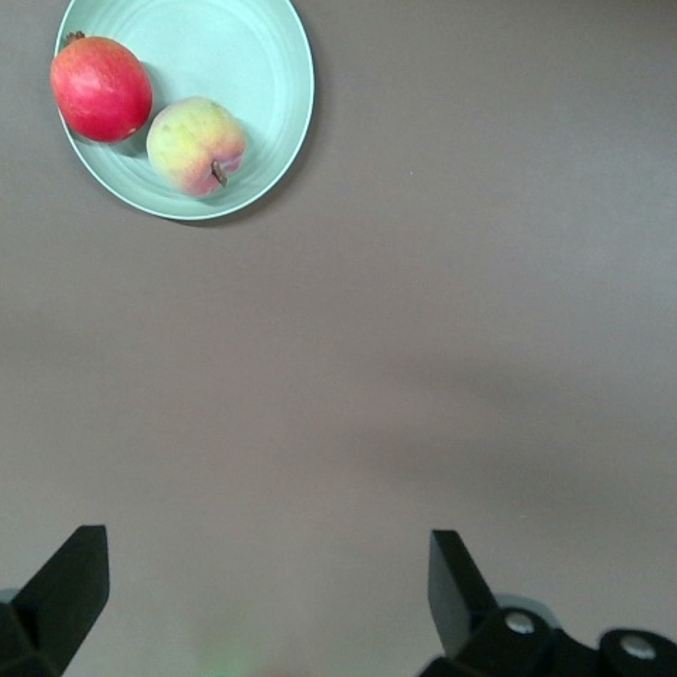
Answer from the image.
- For the fingers to point straight at the red fruit seen at (102, 86), how much horizontal and vertical travel is needed?
- Left by 15.2 cm and up by 23.0 cm.
- In a straight line, how far is the green plate seen at (250, 72) from the fingertips?
- 44.3 cm.
- Measured only along the gripper's pointing direction, how far away from the fingertips is the red fruit seen at (102, 86)?
- 29.9 cm.
